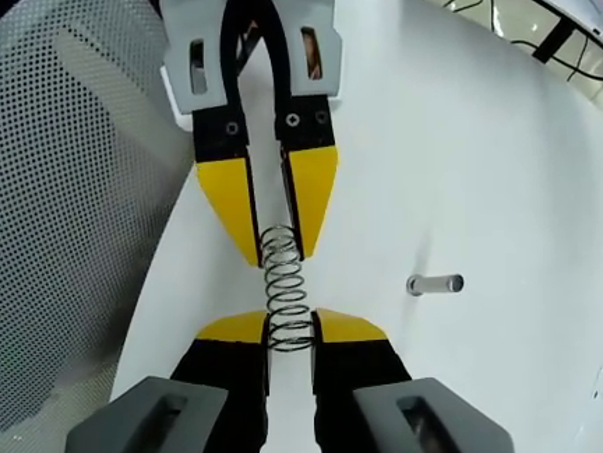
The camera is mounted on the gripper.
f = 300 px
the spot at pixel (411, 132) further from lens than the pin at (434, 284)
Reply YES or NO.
YES
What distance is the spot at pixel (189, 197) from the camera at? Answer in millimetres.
Looks like 215 mm.
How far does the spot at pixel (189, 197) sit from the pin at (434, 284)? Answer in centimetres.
Somewhere around 18.6 cm.
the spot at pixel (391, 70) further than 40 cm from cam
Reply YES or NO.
NO
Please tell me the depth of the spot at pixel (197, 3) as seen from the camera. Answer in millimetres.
Maybe 89 mm.
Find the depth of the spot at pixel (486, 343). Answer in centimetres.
Approximately 20.9 cm.
